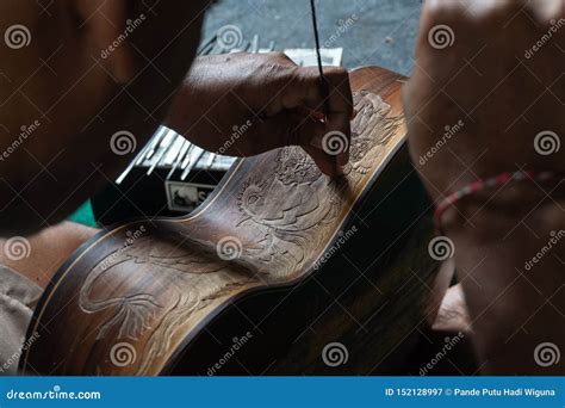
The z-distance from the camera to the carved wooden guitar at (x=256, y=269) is 45.9 in.
